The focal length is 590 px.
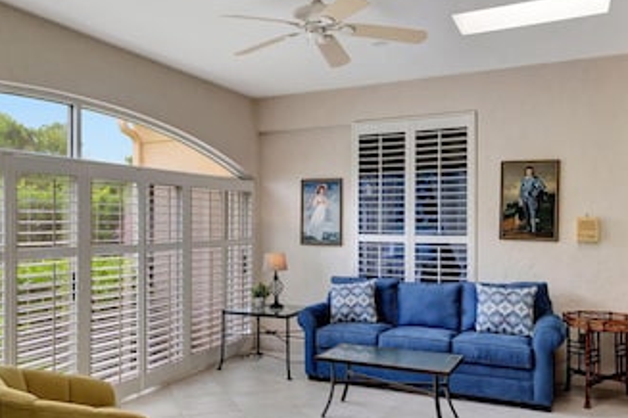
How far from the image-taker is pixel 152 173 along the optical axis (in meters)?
5.06

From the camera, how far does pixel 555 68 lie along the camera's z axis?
5.65m

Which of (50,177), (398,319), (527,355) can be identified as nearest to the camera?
(50,177)

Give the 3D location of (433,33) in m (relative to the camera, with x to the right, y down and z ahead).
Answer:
(0.87, -1.32, 4.53)

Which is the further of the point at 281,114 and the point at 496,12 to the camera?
the point at 281,114

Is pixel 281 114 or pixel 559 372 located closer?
pixel 559 372

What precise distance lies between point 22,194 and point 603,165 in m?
4.81

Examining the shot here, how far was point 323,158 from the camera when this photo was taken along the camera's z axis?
6729 millimetres

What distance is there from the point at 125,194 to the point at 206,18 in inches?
65.0

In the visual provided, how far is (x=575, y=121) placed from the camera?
5598 millimetres

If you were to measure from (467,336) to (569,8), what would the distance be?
2.69 m

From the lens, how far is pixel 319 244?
6718 millimetres

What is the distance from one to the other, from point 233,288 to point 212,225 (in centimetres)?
84

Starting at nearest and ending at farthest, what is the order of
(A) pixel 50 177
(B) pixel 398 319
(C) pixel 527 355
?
(A) pixel 50 177, (C) pixel 527 355, (B) pixel 398 319

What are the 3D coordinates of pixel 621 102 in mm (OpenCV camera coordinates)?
(2620, -930, 5436)

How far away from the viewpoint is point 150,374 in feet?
16.5

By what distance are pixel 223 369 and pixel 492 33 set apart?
154 inches

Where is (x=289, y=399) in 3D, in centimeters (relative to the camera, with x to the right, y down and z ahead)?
(-23, 158, 494)

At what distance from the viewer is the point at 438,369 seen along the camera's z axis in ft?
13.9

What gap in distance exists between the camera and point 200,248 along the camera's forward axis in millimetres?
5803

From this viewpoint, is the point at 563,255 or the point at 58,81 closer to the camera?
the point at 58,81

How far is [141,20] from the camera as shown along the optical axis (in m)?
3.96

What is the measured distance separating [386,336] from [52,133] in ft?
10.9
